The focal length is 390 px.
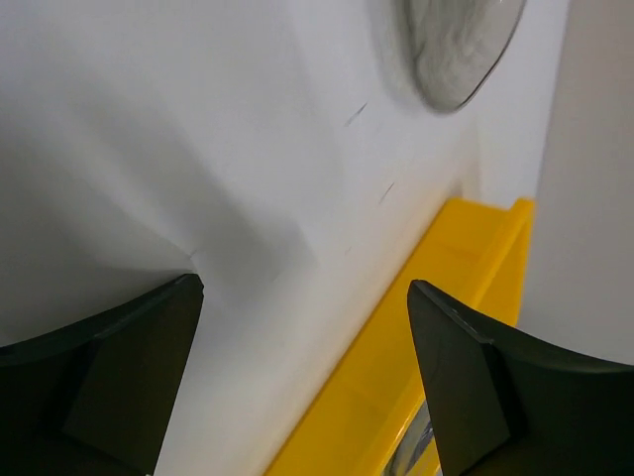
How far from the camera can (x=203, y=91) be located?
12.6 centimetres

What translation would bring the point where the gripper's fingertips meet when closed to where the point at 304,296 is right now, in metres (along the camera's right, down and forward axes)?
(-0.001, 0.013, 0.063)

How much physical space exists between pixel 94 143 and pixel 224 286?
0.077m

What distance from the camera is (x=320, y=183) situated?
188mm

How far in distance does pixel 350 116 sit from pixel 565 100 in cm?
41.1

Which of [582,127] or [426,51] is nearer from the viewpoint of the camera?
[426,51]

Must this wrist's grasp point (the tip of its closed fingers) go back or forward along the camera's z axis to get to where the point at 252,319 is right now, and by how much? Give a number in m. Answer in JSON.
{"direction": "forward", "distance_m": 0.037}

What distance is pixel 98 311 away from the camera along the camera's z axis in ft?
0.414

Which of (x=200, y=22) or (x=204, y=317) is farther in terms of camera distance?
(x=204, y=317)

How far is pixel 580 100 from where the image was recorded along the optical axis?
1.489ft

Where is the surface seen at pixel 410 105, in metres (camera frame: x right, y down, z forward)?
(0.054, -0.079, 0.225)

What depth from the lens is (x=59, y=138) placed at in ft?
0.331

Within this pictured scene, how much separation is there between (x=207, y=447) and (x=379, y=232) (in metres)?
0.156

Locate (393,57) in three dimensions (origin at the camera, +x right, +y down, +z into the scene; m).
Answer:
(0.039, -0.093, 0.196)

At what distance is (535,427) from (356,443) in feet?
0.621

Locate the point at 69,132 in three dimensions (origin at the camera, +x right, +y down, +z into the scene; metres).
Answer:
(-0.066, -0.029, 0.102)

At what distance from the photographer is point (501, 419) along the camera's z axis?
7.2 centimetres

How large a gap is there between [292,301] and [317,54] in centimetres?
11.9

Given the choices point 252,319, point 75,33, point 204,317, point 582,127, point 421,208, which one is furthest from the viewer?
point 582,127

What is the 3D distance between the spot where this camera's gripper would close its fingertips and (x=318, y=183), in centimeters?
5.9

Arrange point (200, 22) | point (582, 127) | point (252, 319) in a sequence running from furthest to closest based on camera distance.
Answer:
point (582, 127), point (252, 319), point (200, 22)

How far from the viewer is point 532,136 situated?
1.455 ft

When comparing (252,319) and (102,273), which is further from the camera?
(252,319)

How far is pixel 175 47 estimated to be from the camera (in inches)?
4.52

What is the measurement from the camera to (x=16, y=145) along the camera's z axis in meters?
0.095

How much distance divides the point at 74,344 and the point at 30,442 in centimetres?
2.0

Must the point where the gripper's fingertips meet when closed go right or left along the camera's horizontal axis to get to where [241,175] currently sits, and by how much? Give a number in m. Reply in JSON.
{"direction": "left", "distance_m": 0.023}
